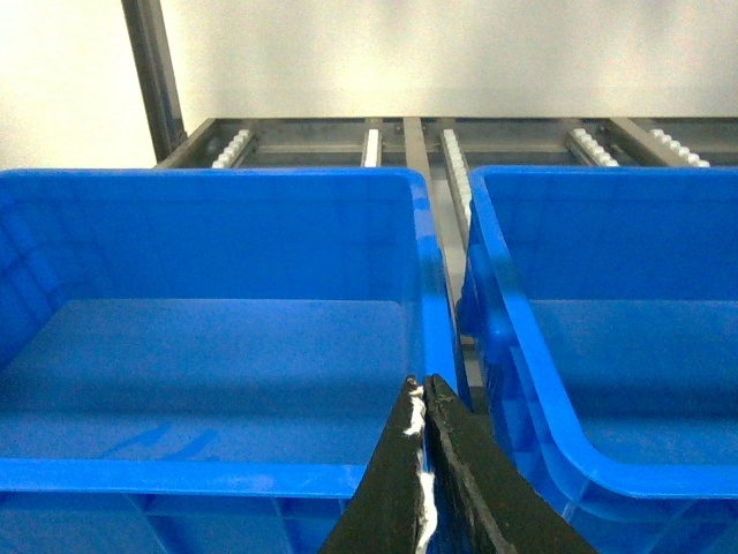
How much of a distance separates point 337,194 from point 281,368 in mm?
178

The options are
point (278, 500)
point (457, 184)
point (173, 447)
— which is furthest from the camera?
point (457, 184)

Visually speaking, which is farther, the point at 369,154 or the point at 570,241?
the point at 369,154

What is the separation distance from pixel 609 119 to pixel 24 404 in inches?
44.26

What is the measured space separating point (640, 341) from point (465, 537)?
0.48m

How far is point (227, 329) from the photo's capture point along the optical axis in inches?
19.42

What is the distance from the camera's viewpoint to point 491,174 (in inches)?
17.02

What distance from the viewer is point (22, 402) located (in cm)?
42.4

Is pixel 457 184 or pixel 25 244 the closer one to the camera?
pixel 25 244

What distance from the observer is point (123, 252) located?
19.35 inches

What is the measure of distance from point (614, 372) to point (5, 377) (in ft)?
1.93

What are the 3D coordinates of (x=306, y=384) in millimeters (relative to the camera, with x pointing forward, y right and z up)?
(439, -70, -91)

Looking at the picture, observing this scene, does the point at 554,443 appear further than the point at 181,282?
No

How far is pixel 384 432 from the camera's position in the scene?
8.2 centimetres

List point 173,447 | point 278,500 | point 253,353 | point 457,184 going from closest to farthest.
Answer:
point 278,500, point 173,447, point 253,353, point 457,184

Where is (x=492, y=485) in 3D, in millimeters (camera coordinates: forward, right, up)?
(69, 17, -29)

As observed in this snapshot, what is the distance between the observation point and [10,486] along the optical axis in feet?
0.61

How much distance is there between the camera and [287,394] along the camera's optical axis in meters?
0.43

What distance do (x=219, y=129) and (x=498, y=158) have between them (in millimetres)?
625

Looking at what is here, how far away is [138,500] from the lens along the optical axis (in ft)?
0.64

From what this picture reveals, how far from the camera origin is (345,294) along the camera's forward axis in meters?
0.52

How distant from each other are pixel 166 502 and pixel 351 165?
2.913ft

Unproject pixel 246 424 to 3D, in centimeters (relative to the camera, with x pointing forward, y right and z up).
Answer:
(40.8, -11.8, -12.0)
